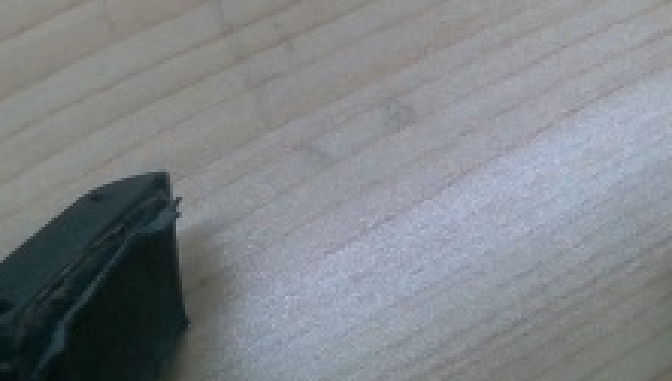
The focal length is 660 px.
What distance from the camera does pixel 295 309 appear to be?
106mm

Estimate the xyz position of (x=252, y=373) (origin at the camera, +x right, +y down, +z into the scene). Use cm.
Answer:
(-1.3, 2.8, 10.3)

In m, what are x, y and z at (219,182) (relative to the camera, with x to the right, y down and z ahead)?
(-0.020, -0.001, 0.114)

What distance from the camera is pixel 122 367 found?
78mm

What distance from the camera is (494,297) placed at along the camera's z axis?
10.5cm

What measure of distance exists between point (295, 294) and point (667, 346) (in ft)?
0.20

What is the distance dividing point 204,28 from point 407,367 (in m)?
0.07

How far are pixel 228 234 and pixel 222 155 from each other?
0.01 m

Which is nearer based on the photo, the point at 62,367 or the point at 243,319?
the point at 62,367

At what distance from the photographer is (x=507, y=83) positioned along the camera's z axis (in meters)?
0.12

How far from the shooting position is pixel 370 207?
111 millimetres

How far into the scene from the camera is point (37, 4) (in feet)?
0.42

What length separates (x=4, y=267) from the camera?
7.0cm

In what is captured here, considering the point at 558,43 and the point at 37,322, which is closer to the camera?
the point at 37,322

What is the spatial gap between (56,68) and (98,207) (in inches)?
2.09

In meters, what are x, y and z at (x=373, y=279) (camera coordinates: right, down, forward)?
(0.006, 0.014, 0.107)

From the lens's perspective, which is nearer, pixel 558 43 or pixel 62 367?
pixel 62 367

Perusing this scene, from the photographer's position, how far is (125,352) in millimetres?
79

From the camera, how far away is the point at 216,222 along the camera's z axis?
0.11 meters

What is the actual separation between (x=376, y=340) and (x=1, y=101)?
79 mm
